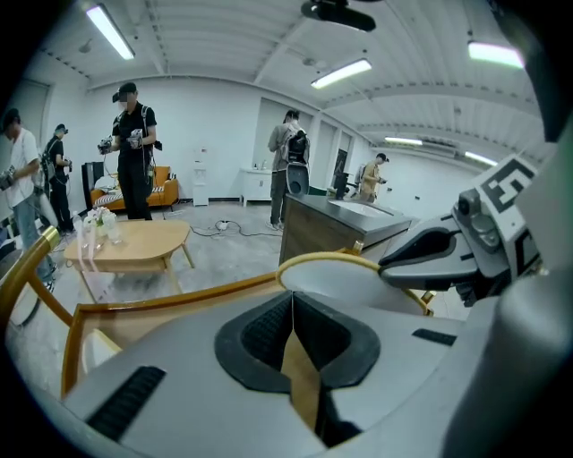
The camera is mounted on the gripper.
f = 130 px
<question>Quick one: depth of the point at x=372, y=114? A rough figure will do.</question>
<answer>The camera is separated from the point at x=372, y=114 by 2.6 m.</answer>
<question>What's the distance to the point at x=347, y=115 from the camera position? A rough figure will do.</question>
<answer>The camera sees the point at x=347, y=115 at a depth of 3.1 m.</answer>
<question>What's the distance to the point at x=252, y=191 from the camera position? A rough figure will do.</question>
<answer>The z-distance from the camera to the point at x=252, y=191 is 2.8 m.</answer>
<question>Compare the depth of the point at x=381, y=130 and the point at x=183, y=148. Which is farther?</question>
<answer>Measured from the camera, the farther of the point at x=381, y=130 and the point at x=183, y=148 is the point at x=381, y=130.</answer>
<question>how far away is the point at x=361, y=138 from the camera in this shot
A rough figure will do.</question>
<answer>The point at x=361, y=138 lies at roughly 4.0 m from the camera.</answer>
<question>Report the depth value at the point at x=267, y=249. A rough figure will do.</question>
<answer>The depth of the point at x=267, y=249 is 1.5 m.</answer>
